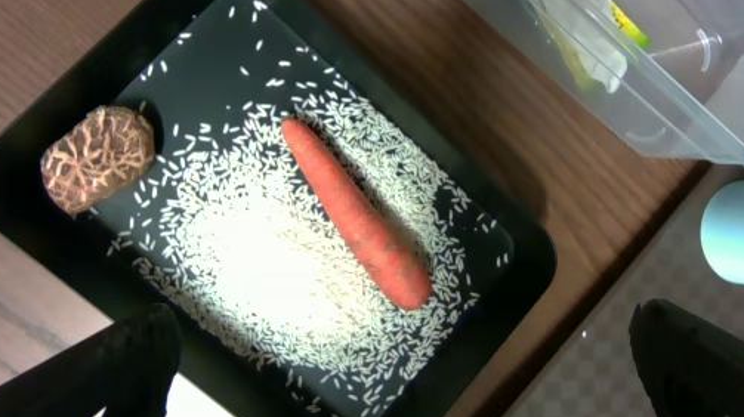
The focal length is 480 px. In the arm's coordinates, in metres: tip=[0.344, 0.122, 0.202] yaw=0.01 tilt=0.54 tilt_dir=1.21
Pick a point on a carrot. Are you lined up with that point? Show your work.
Carrot: pixel (385, 255)
Spot straight below the gripper: (334, 227)
Offset right in the picture ≈ 0.029 m
Offset up in the picture ≈ -0.014 m
Picture right, in the arm's axes = (cos(yaw), sin(yaw)) = (cos(0.01), sin(0.01)) = (1.000, 0.010)
Picture up, in the arm's axes = (-sin(yaw), cos(yaw)) = (-0.010, 1.000)
Move = offset right × picture right + offset up × picture up = 0.029 × (1.000, 0.010) + (-0.014) × (-0.010, 1.000) = (0.029, -0.014) m
Target = tip + move = (0.344, 0.122) + (0.029, -0.014) = (0.373, 0.108) m
Length of the move = √(0.029² + (-0.014)²) = 0.032 m
Lined up (within 0.02 m)? 0.032 ≥ 0.02, so no
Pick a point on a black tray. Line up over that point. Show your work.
Black tray: pixel (64, 240)
Spot straight below the gripper: (334, 227)
Offset right in the picture ≈ -0.149 m
Offset up in the picture ≈ -0.007 m
Picture right, in the arm's axes = (cos(yaw), sin(yaw)) = (cos(0.01), sin(0.01)) = (1.000, 0.010)
Picture up, in the arm's axes = (-sin(yaw), cos(yaw)) = (-0.010, 1.000)
Move = offset right × picture right + offset up × picture up = -0.149 × (1.000, 0.010) + (-0.007) × (-0.010, 1.000) = (-0.149, -0.008) m
Target = tip + move = (0.344, 0.122) + (-0.149, -0.008) = (0.195, 0.114) m
Length of the move = √((-0.149)² + (-0.008)²) = 0.149 m
Lined up before the move (within 0.02 m)? 0.149 ≥ 0.02, so no
